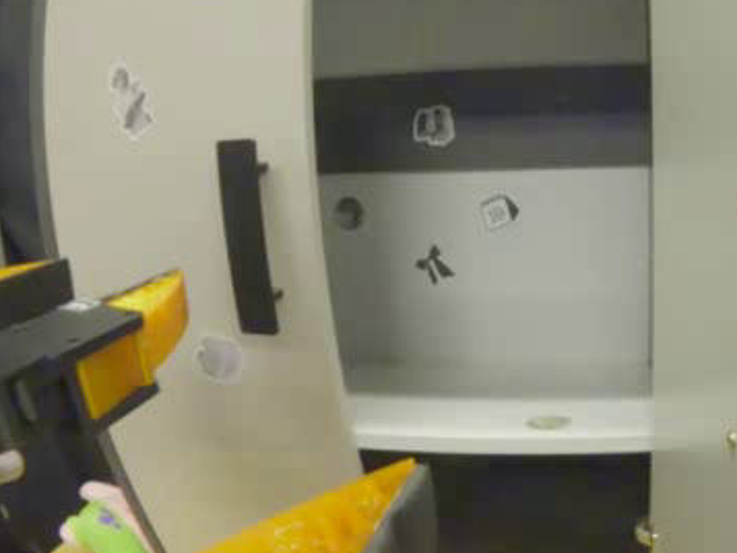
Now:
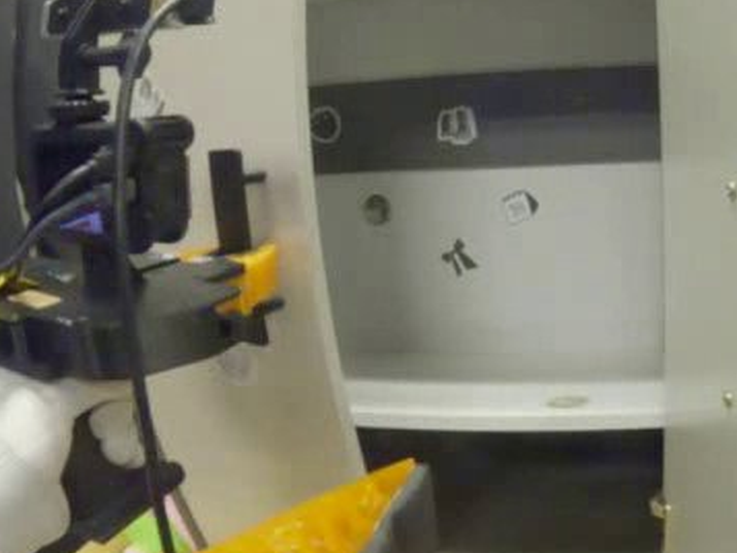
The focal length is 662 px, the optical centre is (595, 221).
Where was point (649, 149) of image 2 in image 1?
[637, 152]
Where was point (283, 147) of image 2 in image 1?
moved
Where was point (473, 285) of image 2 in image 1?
[450, 295]
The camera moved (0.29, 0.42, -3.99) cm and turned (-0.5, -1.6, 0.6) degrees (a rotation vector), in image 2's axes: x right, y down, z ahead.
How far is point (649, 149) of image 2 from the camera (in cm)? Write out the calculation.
In image 1: (637, 152)
Lens distortion: too large to triangulate
Depth by eye: about 75.0 cm
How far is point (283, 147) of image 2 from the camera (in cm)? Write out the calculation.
In image 1: it moved, so can't triangulate
Depth by eye: about 45.5 cm
